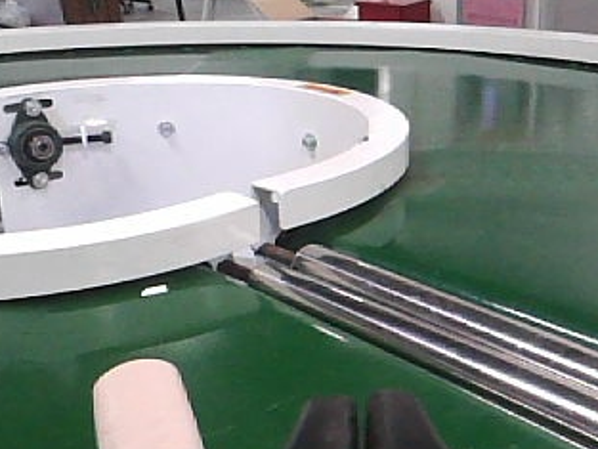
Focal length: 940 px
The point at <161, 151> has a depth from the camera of 117.4 centimetres.
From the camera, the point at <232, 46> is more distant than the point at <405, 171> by 79.3 centimetres.
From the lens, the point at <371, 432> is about 10.8 centimetres away.
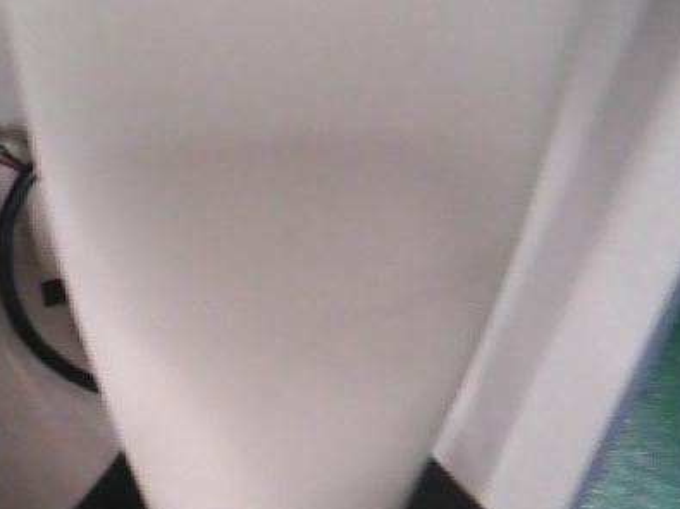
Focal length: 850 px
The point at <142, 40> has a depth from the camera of 6.7 centimetres.
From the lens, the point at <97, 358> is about 8.1 centimetres away.
